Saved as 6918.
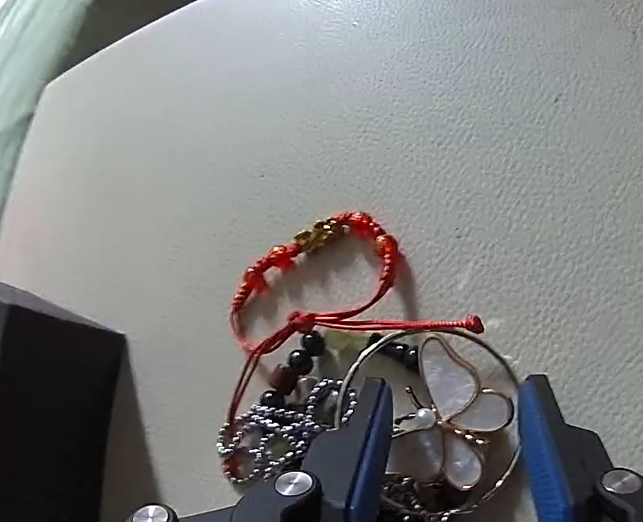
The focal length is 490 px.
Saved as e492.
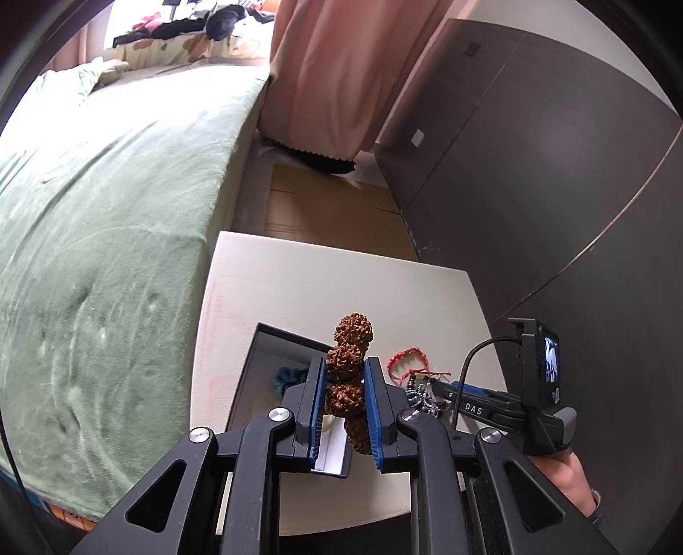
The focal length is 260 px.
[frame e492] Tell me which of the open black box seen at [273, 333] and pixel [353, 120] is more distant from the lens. Pixel [353, 120].
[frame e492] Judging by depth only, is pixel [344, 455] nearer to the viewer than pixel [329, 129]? yes
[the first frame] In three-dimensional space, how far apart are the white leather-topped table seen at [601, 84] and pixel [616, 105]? About 1.0 cm, straight-line.
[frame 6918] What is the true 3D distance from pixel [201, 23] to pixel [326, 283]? It's about 17.2 cm.
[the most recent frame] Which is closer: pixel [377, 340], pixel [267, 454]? Pixel [267, 454] is nearer.
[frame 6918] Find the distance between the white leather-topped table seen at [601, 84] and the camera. That's 12.7 cm.
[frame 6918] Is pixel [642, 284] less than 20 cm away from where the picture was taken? yes
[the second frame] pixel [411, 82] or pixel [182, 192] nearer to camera Pixel [182, 192] is the nearer one.
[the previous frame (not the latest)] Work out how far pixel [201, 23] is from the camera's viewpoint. I'd say 23.6 cm.
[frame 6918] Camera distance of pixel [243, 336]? Somewhere near 16.3 cm.
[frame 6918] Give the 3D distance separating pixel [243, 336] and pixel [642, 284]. ~12.6 cm
